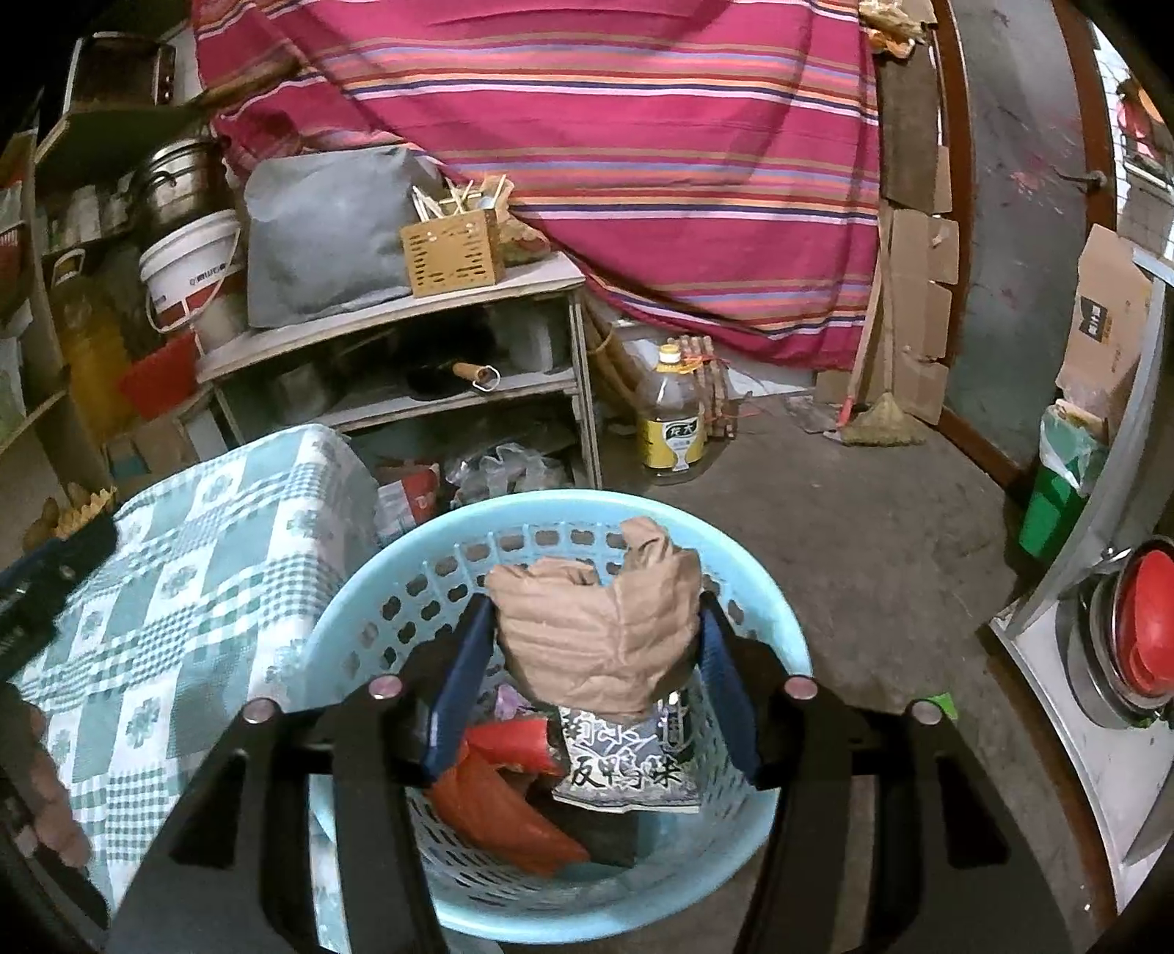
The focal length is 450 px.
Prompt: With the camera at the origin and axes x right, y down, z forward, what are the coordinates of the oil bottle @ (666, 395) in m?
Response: [0.180, -0.199, 1.026]

